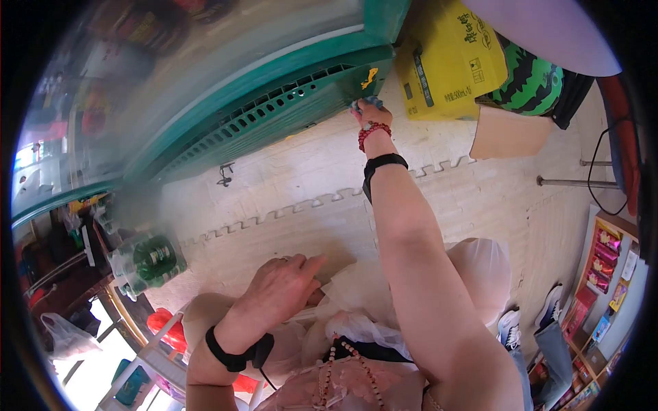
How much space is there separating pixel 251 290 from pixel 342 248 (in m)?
0.355

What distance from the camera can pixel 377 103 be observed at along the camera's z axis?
393 millimetres

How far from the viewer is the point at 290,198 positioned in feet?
1.833

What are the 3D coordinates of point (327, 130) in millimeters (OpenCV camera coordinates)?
(-14, -211, 518)

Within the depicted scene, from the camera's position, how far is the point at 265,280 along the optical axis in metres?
0.255

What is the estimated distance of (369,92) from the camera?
40.2 cm

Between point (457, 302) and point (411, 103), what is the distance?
1.466ft

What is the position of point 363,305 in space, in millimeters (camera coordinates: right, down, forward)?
(52, 159, 330)

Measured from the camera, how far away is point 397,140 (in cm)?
50.4

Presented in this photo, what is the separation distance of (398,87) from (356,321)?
0.543 meters

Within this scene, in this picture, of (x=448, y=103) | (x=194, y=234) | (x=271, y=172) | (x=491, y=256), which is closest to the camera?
(x=491, y=256)

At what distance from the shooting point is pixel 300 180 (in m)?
0.549

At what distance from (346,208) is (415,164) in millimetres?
218

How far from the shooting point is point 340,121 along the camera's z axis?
511mm

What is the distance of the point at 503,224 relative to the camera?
51.3cm

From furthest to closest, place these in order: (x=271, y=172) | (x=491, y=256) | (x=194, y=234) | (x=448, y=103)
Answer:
(x=194, y=234) → (x=271, y=172) → (x=448, y=103) → (x=491, y=256)

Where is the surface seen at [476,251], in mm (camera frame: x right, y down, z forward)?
(169, 47, 202)

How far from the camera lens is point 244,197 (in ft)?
1.865

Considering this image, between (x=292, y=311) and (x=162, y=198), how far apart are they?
66.5cm

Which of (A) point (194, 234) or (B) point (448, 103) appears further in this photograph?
(A) point (194, 234)

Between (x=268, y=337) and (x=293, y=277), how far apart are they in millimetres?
117

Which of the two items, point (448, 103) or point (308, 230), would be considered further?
point (308, 230)
